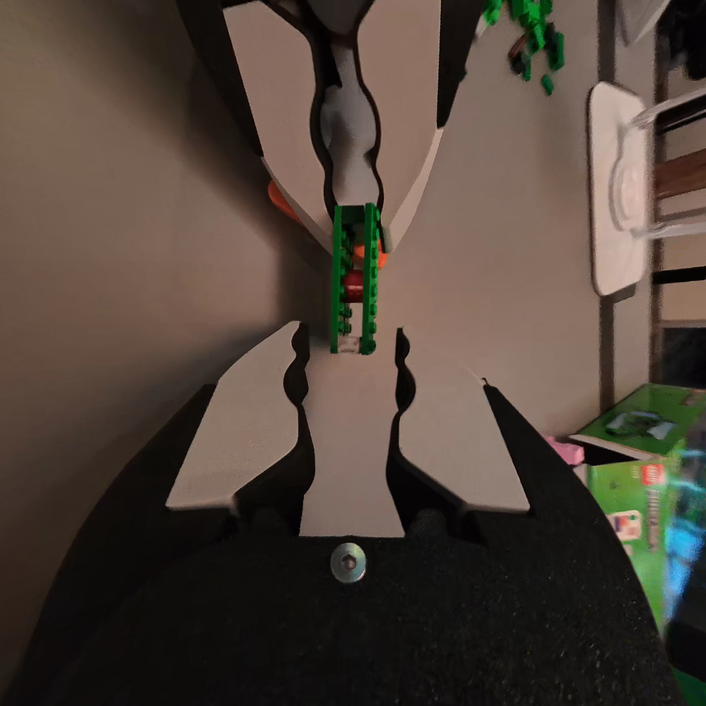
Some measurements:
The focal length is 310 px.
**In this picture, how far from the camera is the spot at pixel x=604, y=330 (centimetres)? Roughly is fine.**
Somewhere near 39 cm.

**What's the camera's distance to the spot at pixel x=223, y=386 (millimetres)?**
It's about 90 mm away.

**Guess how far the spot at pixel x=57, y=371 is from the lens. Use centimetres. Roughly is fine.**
About 11 cm.

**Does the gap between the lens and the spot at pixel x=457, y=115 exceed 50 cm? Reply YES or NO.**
NO

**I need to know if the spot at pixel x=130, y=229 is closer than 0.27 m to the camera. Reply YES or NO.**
YES

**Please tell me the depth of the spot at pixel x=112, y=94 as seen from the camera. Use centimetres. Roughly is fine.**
The depth is 12 cm.

